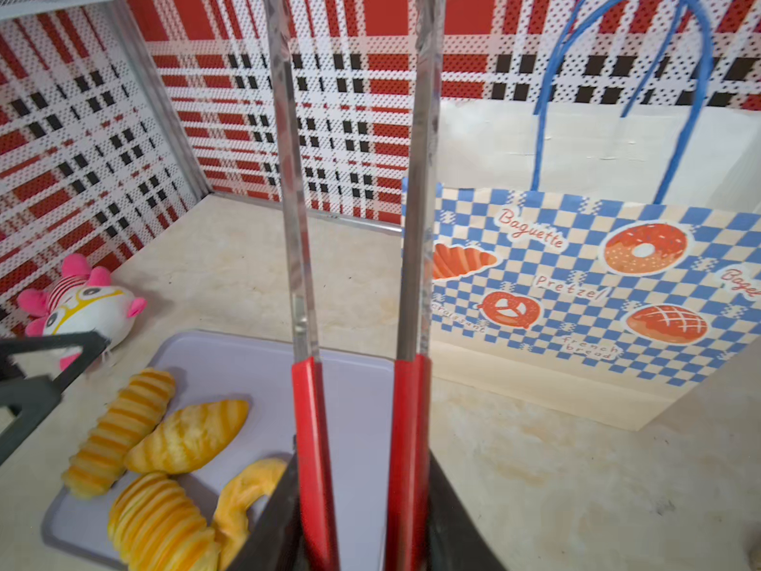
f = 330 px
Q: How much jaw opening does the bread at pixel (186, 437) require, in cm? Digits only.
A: 6.9
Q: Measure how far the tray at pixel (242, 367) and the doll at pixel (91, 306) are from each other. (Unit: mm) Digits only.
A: 240
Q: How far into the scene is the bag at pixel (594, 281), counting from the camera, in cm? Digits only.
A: 25.8
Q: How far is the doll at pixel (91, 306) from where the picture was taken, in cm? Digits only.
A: 47.9
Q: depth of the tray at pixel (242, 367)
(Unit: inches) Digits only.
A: 18.7
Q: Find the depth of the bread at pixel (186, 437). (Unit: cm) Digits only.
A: 37.2
